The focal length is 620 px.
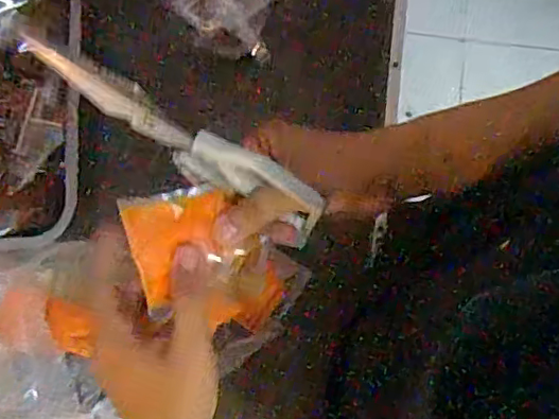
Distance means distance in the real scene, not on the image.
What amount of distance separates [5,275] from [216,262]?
314mm

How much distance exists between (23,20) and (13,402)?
0.39 metres

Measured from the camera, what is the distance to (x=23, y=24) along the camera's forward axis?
0.67m

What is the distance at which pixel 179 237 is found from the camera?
384mm

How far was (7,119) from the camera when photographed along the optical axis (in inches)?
25.33

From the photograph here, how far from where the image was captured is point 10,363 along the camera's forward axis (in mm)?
564

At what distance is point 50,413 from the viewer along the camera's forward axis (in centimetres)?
58.2

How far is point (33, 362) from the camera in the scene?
1.867ft

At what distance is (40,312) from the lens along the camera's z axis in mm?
586

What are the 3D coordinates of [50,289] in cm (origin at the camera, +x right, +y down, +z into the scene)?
(-22.8, 8.0, 61.3)

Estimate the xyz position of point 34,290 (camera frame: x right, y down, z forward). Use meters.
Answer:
(-0.241, 0.080, 0.604)

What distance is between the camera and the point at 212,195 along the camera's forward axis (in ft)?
1.25

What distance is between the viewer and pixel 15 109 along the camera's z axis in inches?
25.44

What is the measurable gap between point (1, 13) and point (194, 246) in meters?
0.43

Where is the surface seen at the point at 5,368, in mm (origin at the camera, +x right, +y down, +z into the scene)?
(-252, 147, 563)
